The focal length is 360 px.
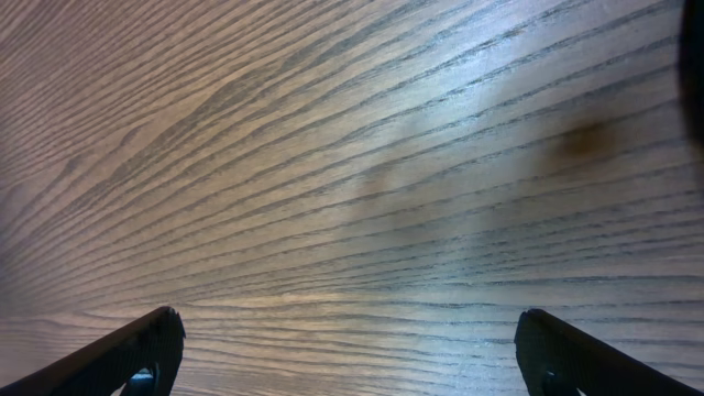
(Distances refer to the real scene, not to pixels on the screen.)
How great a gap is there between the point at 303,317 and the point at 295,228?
0.179 ft

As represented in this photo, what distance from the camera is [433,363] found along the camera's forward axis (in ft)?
0.580

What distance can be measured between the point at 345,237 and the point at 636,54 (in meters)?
0.132

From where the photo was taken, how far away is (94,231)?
27.0 cm

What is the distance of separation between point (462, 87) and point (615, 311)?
0.106 metres

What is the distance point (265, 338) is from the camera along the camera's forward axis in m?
0.222

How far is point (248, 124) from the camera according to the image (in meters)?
0.185

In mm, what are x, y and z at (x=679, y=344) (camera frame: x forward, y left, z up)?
(131, -123, -55)

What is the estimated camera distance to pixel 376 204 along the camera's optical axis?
0.167 meters

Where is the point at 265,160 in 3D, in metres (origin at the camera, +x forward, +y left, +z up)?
(0.186, 0.043, 0.019)

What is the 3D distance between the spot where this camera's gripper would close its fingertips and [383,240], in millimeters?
79

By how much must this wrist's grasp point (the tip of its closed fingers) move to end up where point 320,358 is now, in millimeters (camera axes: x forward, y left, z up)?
(113, 16, -59)

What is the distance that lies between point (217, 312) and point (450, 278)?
0.515ft

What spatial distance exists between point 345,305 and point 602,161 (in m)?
0.132

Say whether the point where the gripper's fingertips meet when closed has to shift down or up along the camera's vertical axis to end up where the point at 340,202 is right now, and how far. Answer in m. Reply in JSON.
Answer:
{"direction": "up", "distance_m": 0.032}

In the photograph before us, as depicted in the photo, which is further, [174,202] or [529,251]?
[174,202]

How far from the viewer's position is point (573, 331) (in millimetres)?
76

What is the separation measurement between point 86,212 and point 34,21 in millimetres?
132

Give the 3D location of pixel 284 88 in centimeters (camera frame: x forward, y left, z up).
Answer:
(17.1, 3.1, 5.2)

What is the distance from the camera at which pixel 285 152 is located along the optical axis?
0.180 metres

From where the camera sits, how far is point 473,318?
0.531 ft

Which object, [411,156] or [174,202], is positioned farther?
[174,202]

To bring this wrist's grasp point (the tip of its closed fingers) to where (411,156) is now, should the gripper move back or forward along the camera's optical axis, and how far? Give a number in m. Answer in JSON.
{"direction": "forward", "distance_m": 0.059}

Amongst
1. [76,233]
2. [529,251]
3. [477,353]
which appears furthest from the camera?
[76,233]

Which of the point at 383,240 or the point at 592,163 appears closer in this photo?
the point at 592,163

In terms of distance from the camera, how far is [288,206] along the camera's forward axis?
0.188 m

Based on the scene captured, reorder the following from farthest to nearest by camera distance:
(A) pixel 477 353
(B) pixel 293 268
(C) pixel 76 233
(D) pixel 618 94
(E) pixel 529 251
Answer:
(C) pixel 76 233 → (B) pixel 293 268 → (A) pixel 477 353 → (E) pixel 529 251 → (D) pixel 618 94
